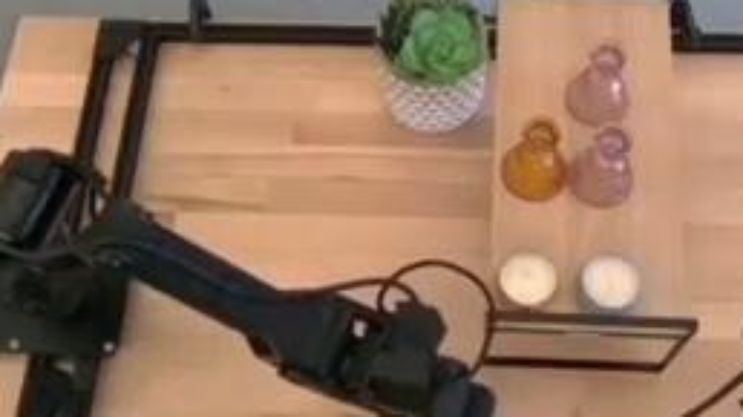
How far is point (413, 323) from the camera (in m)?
0.898
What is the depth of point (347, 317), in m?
0.769
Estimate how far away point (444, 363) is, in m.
0.778
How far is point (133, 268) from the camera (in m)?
0.675
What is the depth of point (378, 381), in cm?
78.1
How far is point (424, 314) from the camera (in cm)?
90.2
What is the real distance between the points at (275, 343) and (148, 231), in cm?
13.4
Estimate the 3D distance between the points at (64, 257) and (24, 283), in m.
0.254
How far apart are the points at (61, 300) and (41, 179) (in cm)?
25.4
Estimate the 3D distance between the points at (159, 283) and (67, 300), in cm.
27.1
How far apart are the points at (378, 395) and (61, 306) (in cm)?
34.8
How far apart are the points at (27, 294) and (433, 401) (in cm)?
42.6
